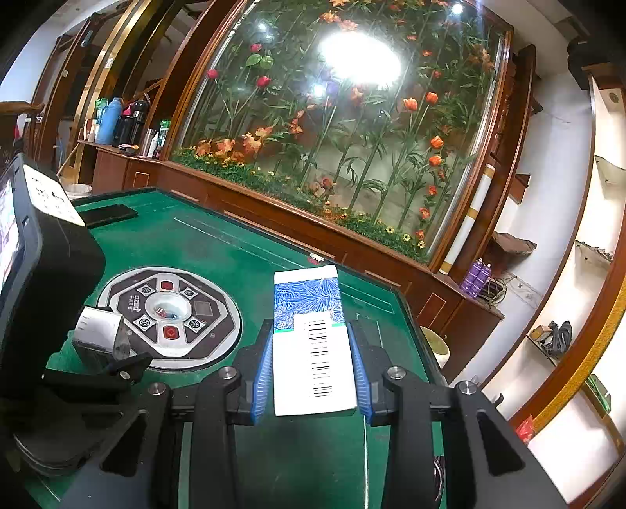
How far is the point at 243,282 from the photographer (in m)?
0.399

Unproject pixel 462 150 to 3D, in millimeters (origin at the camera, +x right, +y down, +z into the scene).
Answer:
(913, -683, 1134)

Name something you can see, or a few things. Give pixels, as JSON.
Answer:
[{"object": "silver box", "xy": [96, 329]}]

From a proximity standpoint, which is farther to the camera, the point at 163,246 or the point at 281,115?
the point at 281,115

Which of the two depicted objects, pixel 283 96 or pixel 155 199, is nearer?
pixel 155 199

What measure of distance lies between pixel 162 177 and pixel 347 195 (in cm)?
117.2

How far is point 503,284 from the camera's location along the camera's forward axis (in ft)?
3.987

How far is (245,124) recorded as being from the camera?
1205mm

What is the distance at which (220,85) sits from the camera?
1125mm

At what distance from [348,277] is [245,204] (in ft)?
2.908

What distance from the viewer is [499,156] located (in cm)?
116.0

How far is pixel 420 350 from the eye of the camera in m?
0.401

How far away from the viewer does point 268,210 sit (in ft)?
4.188

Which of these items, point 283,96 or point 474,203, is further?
point 474,203

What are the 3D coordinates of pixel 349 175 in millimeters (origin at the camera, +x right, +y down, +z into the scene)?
(211, -493, 1285)

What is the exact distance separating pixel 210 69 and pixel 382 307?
65.34 inches

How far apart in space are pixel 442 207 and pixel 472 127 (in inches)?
23.12

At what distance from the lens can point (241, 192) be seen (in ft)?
4.062
